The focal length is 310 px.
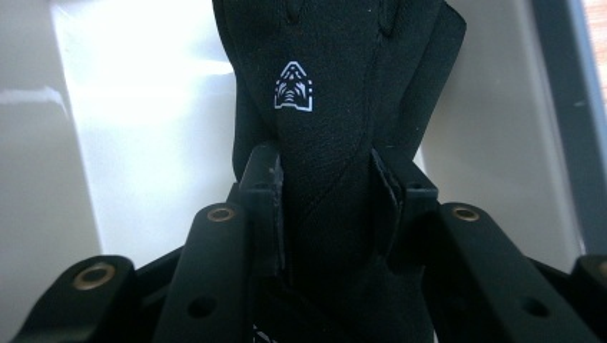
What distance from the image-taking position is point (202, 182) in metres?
0.165

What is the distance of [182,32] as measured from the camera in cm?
16.6

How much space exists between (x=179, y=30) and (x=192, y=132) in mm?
55

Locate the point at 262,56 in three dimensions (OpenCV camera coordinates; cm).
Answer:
(-1.3, -3.5, 9.5)

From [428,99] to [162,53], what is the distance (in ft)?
0.444

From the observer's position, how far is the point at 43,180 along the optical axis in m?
0.152

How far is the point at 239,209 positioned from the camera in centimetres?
7.6

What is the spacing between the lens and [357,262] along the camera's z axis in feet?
0.313

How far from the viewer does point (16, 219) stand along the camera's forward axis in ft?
0.491

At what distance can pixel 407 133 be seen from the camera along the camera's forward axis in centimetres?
11.5

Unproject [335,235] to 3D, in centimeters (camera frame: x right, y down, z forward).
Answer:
(1.0, 1.9, 9.3)

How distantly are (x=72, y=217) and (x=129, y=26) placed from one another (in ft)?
0.337

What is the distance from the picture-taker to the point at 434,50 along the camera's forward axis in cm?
11.4

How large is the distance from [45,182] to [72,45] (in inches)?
2.78

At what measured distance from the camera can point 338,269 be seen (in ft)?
0.311

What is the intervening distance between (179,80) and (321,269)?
0.416 ft

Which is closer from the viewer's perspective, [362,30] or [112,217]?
[362,30]

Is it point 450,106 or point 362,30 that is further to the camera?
point 450,106

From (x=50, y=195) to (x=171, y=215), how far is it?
0.190 feet

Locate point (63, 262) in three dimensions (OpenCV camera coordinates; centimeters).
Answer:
(-11.9, 4.5, 15.2)

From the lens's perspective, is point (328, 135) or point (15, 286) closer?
point (328, 135)
